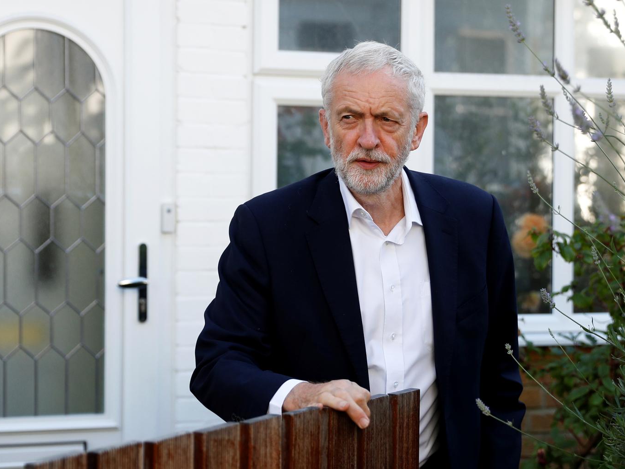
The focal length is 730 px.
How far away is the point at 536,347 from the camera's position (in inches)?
125

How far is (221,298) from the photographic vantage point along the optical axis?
171 cm

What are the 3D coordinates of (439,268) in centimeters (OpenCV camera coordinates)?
(31, 8, 180)

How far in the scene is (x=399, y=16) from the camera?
11.3 feet

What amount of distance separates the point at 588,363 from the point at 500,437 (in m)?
1.19

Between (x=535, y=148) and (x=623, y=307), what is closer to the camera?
(x=623, y=307)

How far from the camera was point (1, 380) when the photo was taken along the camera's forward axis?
3.07 m

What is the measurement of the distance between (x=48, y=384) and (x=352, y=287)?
1.93 meters

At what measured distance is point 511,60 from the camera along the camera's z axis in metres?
3.57

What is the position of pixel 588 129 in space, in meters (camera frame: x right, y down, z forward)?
(0.50, -0.19, 1.31)

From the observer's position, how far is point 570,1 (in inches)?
141

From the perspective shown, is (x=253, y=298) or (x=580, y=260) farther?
(x=580, y=260)

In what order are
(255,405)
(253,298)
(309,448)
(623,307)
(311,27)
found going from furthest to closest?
(311,27)
(623,307)
(253,298)
(255,405)
(309,448)

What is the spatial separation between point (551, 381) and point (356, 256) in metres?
1.98

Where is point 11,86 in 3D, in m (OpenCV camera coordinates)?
(-1.27, -0.62, 3.05)

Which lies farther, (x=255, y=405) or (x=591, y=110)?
(x=591, y=110)

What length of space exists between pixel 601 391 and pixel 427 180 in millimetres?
1235

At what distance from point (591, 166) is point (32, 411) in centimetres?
286

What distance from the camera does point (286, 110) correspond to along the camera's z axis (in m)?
3.35

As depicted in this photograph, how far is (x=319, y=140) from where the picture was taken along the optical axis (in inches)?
134

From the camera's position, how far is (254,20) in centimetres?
326

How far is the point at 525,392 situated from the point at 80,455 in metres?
2.97

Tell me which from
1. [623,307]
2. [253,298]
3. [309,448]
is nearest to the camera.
[309,448]
